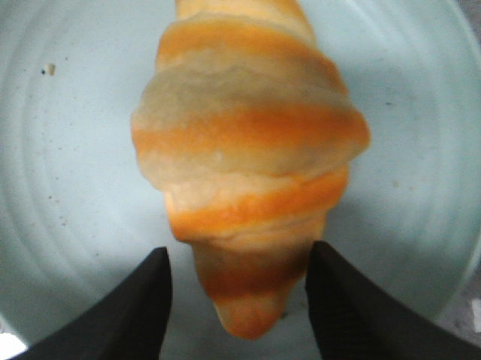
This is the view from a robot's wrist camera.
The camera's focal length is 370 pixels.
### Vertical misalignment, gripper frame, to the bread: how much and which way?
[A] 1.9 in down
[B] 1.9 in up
B

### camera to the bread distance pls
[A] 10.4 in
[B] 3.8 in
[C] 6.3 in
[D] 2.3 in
B

